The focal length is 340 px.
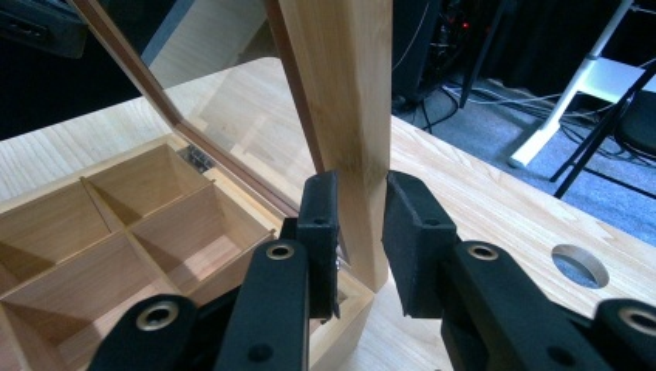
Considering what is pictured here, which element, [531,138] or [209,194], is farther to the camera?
[531,138]

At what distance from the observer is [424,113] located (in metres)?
1.682

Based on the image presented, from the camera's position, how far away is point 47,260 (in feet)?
0.864

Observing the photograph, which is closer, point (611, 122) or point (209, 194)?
point (209, 194)

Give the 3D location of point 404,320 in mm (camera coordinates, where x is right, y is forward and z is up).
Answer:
(62, 269, -109)

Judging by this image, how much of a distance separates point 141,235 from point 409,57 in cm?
136.7

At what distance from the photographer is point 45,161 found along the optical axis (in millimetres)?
370

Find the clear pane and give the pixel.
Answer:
(234,116)

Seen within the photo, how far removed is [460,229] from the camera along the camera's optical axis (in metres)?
0.344

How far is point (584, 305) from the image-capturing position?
290 mm

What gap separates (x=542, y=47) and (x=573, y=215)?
1713 millimetres

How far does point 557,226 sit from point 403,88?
1.289 m

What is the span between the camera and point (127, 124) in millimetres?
430

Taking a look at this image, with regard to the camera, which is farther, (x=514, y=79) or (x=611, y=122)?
(x=514, y=79)

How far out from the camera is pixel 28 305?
196 mm

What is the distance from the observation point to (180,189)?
0.326 metres

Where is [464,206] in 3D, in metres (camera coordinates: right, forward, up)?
(0.151, 0.368, -0.023)

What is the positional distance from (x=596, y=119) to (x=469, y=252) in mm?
2107
